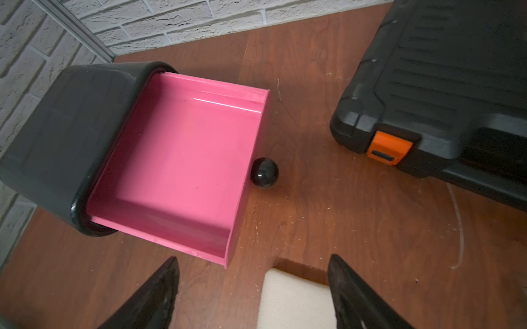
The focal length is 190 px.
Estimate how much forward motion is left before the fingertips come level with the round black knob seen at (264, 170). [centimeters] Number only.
9.6
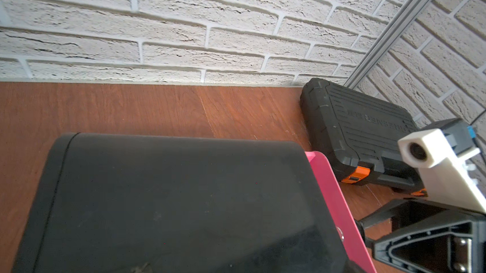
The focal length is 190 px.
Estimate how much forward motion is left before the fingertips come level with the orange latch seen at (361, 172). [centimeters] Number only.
28.4
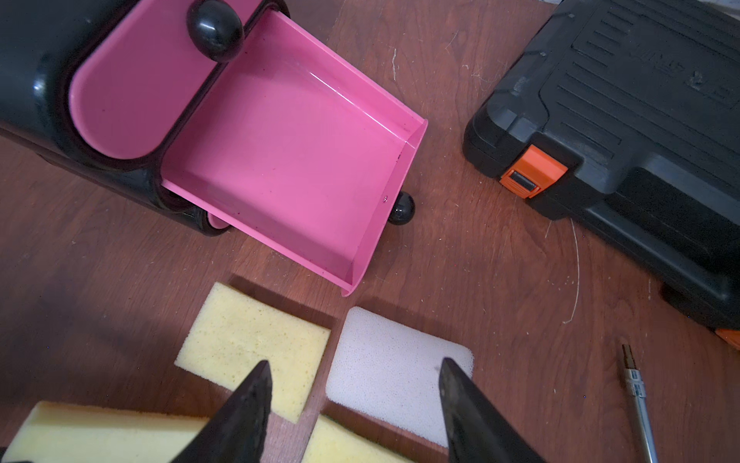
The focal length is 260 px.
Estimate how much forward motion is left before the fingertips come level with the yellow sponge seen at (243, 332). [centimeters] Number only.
10.2
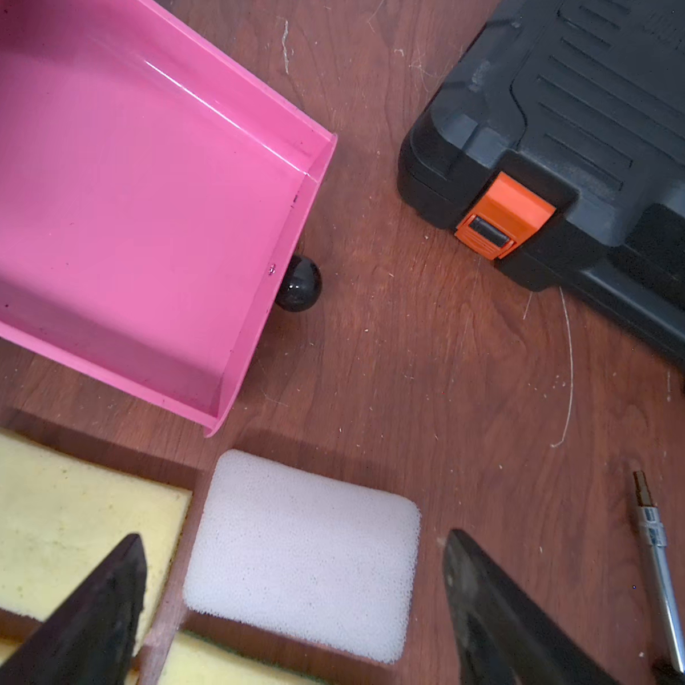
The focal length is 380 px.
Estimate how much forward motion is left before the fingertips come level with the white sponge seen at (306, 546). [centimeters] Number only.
7.0
